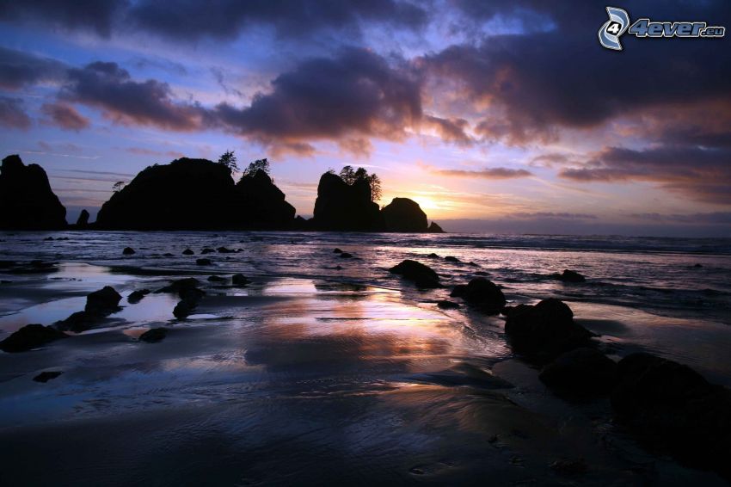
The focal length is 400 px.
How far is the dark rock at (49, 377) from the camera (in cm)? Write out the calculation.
Edges: (34, 381), (59, 370)
Physical span ≈ 28.1 cm
Span in the image = √((59 − 34)² + (381 − 370)²) = 27 px
Depth = focal length × physical span ÷ span in the image = 400 × 28.1 ÷ 27 = 416.3 cm
